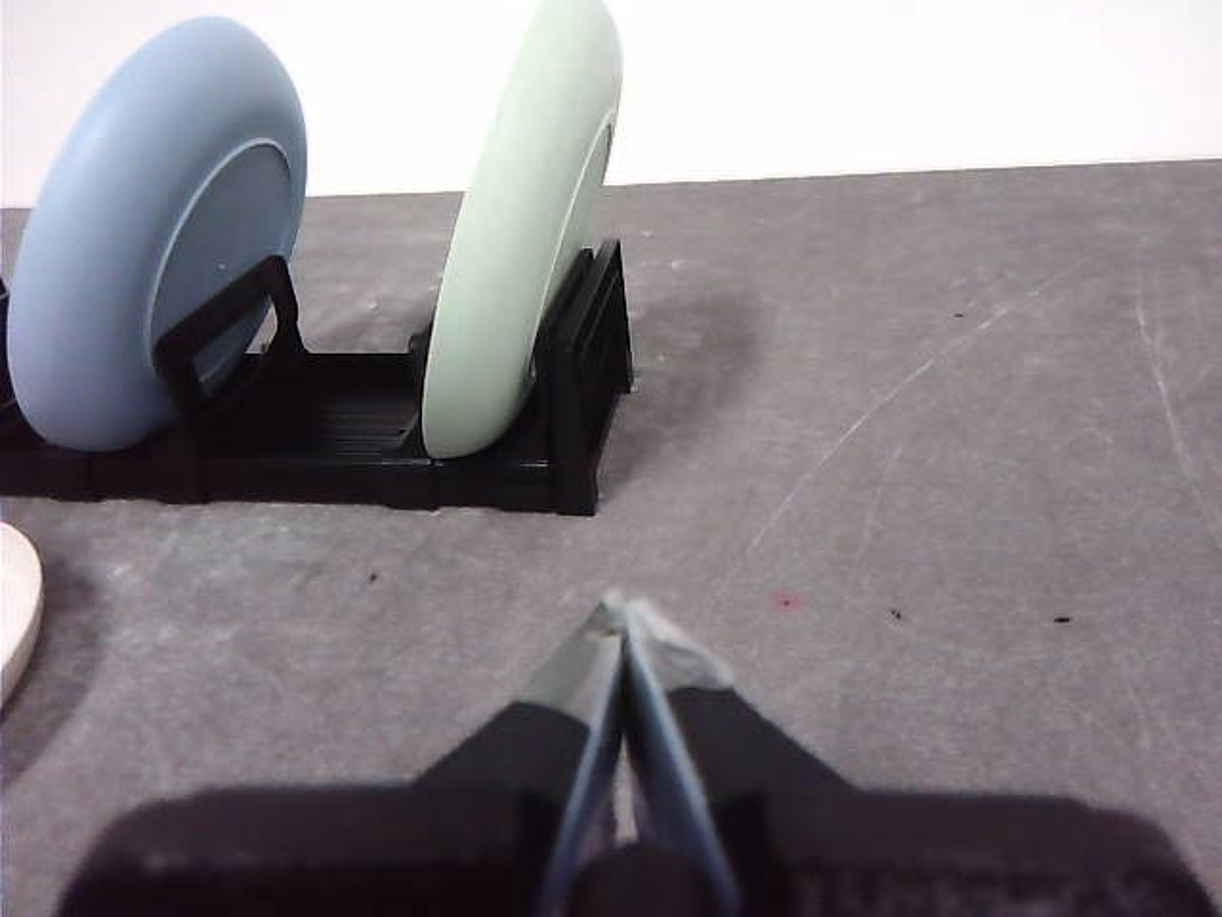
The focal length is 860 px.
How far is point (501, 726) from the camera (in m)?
0.090
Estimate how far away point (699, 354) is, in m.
0.476
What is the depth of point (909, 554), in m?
0.323
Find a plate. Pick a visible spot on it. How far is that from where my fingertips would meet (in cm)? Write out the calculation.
Where the fingertips would meet: at (625, 622), depth ≈ 13.4 cm
Plate: at (176, 180), depth ≈ 32.1 cm
Ahead = object depth - fingertip depth = 32.1 - 13.4 = 18.7 cm
Right of the fingertips ≈ -16.6 cm
Down from the fingertips ≈ -12.8 cm
Distance = √(ahead² + right² + down²) = √(18.7² + (-16.6)² + (-12.8)²) = 28.1 cm
